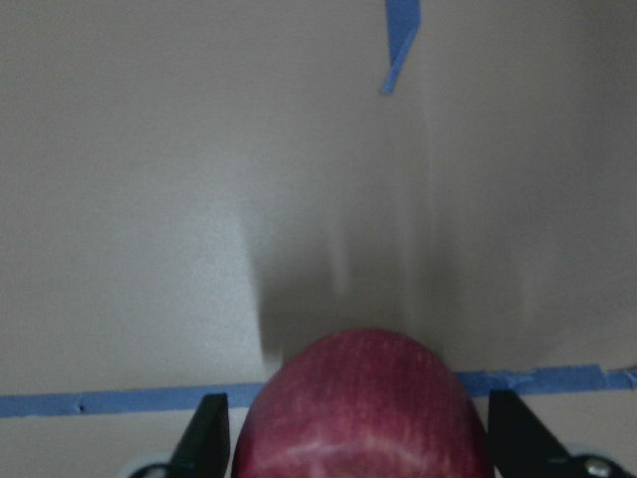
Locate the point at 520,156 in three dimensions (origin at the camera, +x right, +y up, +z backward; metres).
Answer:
(0.059, 0.024, -0.138)

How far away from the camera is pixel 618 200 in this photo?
0.137m

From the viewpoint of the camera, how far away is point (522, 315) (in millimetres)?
149

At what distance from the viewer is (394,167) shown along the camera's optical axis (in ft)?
0.472

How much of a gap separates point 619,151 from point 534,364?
0.236 ft

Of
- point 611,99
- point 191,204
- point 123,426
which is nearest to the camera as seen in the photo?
point 611,99

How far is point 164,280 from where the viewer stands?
16.4cm

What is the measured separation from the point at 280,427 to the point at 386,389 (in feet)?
0.096

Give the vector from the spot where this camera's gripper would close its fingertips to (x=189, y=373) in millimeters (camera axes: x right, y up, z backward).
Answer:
(-61, 9, -12)

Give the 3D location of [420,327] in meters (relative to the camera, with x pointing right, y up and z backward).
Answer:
(0.032, -0.031, -0.155)

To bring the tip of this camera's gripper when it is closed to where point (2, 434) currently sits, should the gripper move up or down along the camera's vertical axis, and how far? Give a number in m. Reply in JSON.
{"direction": "down", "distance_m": 0.023}

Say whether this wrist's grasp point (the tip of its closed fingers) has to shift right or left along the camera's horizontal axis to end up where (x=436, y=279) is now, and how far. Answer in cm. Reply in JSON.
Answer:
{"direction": "right", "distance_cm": 2.6}

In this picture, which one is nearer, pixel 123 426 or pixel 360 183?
pixel 360 183

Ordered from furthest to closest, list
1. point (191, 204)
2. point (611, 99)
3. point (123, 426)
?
point (123, 426) → point (191, 204) → point (611, 99)

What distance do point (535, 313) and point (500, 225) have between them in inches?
1.25

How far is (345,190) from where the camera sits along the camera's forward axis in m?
0.148

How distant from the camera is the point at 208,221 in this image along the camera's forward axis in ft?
0.513

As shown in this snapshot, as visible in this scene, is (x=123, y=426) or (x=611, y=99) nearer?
(x=611, y=99)

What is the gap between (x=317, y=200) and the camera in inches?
5.89

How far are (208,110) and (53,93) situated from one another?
0.054 meters

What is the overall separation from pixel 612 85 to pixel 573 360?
86mm

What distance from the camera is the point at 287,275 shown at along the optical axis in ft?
0.515

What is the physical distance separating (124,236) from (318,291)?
7.1 cm

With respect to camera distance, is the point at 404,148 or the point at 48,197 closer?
the point at 404,148

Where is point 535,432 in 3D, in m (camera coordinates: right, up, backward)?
(0.055, -0.051, -0.119)

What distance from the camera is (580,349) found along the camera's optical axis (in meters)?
0.149

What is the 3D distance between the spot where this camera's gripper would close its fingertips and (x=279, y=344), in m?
0.035
